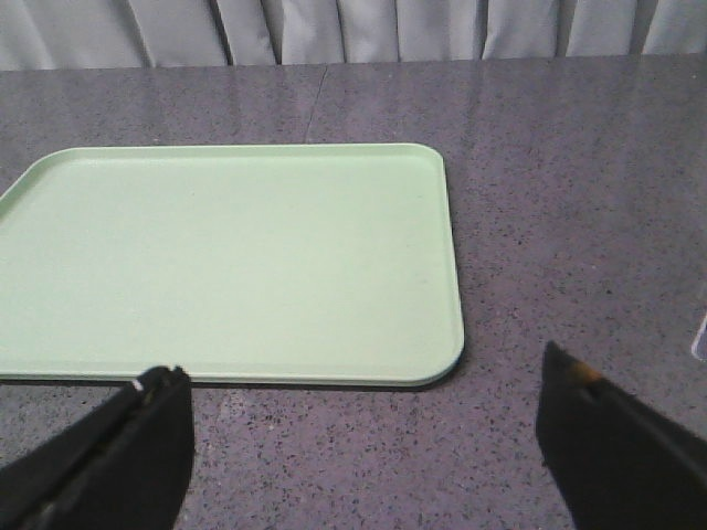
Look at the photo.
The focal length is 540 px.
fingertips to the rectangular light green tray at pixel (241, 264) along approach axis = 0.263m.
the rectangular light green tray at pixel (241, 264) lateral offset from jaws = 0.083m to the left.
